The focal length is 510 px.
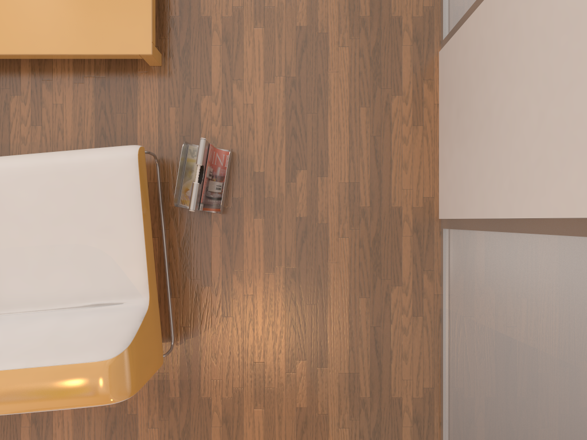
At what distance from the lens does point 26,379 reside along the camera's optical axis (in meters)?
1.47

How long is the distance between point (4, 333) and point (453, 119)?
175cm

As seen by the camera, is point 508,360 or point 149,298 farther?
point 149,298

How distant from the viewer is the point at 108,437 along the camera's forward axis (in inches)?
83.9

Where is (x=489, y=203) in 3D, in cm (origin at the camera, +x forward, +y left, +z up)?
(158, -61, 5)

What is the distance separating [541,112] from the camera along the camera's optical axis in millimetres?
1251

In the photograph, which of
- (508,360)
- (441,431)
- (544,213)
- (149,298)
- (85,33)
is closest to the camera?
(544,213)

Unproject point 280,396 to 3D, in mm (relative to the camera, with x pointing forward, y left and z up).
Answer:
(2132, 56, -742)

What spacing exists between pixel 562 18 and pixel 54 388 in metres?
1.64

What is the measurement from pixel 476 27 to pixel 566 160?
76 centimetres

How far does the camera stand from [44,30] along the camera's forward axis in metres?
1.98

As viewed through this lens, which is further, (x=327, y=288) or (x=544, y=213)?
(x=327, y=288)

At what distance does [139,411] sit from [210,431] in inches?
12.3

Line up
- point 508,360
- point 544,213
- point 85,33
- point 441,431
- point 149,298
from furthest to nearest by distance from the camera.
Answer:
point 441,431, point 85,33, point 149,298, point 508,360, point 544,213

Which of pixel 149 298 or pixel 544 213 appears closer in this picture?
pixel 544 213

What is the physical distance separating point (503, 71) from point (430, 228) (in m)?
0.81

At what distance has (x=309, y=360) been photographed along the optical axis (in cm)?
213

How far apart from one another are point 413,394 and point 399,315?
13.2 inches

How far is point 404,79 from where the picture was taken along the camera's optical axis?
2.13 meters

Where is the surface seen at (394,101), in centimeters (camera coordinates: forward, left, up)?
(213, -42, 50)

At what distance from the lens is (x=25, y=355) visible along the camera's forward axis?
4.99 ft

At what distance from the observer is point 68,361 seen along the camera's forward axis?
1.49 m

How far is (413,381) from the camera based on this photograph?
7.00 feet
